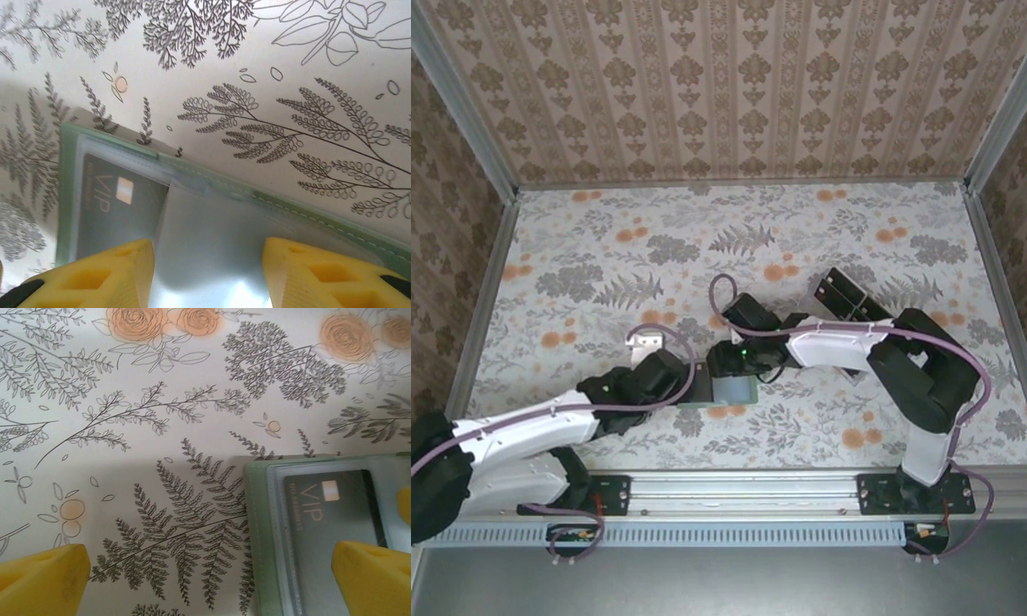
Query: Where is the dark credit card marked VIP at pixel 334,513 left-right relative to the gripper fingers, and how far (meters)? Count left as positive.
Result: -0.067
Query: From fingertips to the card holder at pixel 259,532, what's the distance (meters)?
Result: 0.047
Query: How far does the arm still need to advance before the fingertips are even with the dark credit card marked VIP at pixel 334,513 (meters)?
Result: 0.040
